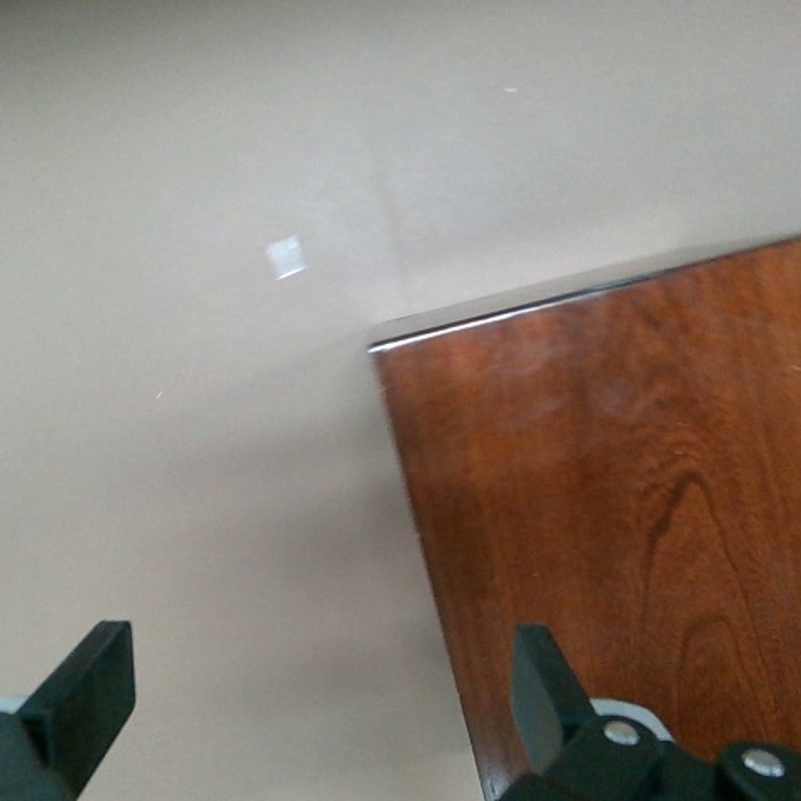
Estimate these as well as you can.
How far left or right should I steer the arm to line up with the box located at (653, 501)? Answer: right 18 cm
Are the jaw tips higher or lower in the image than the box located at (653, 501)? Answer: lower
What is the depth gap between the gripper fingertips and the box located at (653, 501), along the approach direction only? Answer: ~20 cm
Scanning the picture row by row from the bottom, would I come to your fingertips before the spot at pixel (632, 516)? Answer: yes
